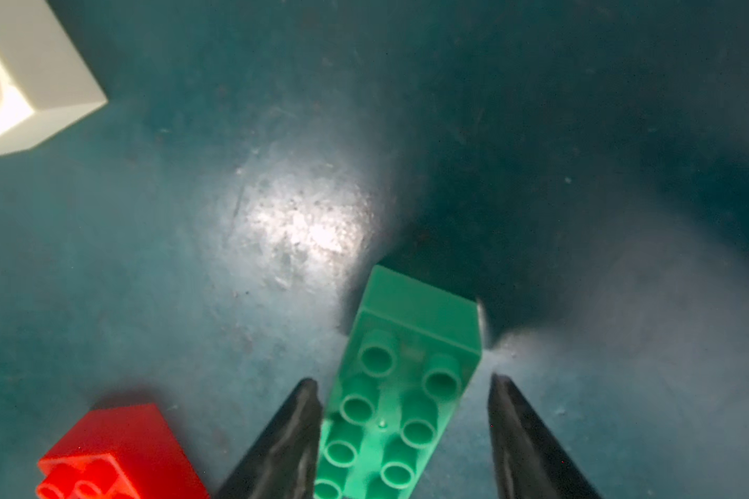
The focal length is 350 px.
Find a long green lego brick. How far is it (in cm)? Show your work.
Position in the image: (413, 352)
Edge pixels: (336, 379), (449, 420)
Size in the image = √((449 - 336)² + (420 - 379)²) = 120 px
Physical size ≈ 3.1 cm
Distance = focal length × physical size / size in the image = 350 × 3.1 / 120 = 9.0 cm
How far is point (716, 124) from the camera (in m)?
0.083
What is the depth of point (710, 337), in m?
0.100
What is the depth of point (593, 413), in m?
0.113
